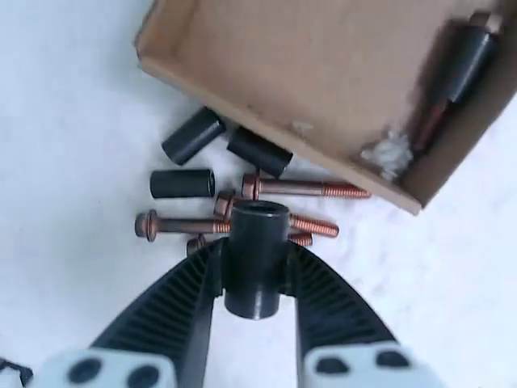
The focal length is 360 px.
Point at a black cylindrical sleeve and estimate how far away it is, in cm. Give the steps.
Location: (256, 276)
Edges: (230, 256), (283, 263)
Size in pixels = sqrt((283 - 230)^2 + (263 - 256)^2) = 53 px
True size: about 1.9 cm
Distance from the camera = focal length * true size / size in pixels = 360 * 1.9 / 53 = 12.9 cm
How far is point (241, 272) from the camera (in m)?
0.12
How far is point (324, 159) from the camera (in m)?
0.17
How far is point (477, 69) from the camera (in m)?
0.18
